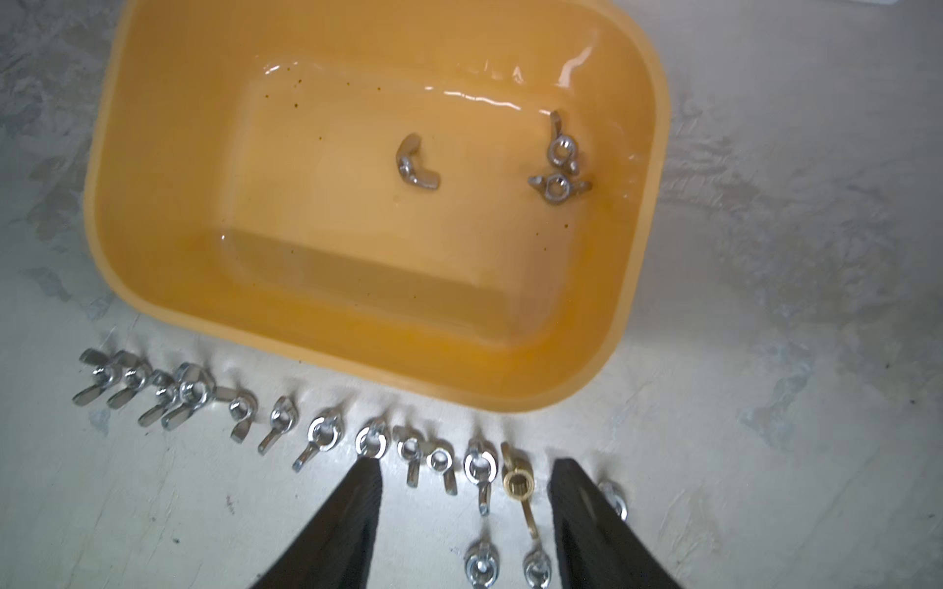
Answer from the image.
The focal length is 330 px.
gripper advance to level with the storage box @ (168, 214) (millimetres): 115
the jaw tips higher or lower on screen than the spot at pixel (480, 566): higher
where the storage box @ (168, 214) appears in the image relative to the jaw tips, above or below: above
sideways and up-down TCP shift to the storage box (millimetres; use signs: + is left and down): 164, -42
